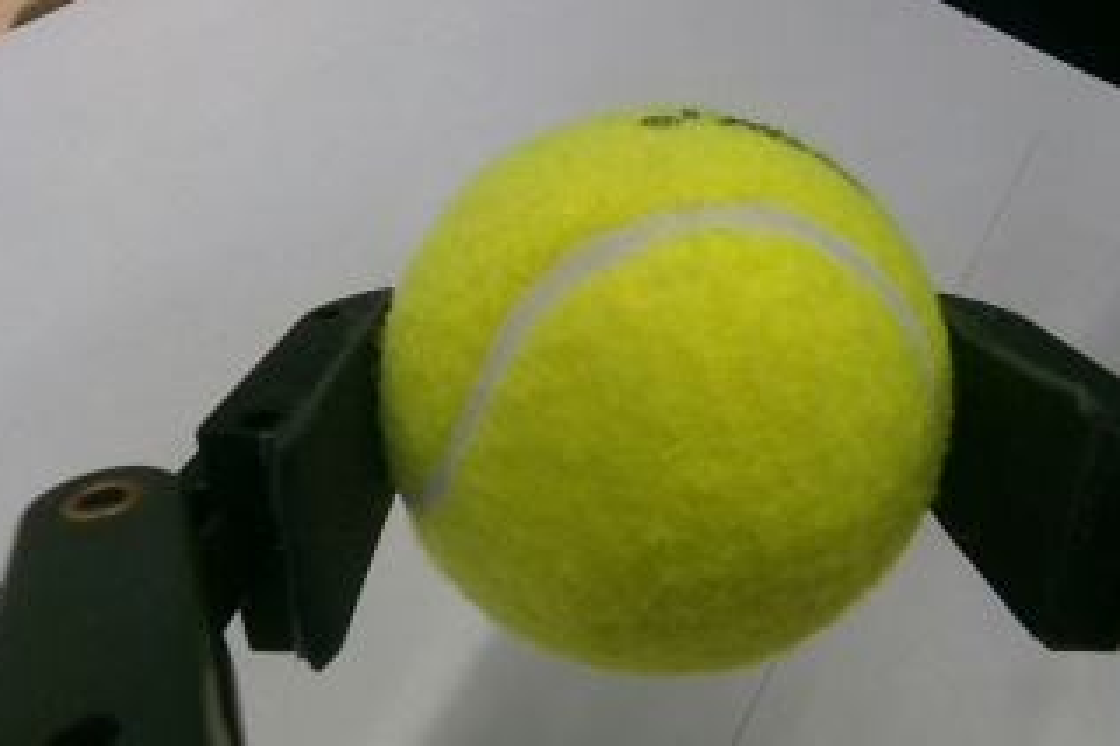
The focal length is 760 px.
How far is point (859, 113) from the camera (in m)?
0.297
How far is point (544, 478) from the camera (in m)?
0.063
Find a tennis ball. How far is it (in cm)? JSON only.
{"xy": [663, 373], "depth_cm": 5.9}
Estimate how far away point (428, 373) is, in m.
0.069
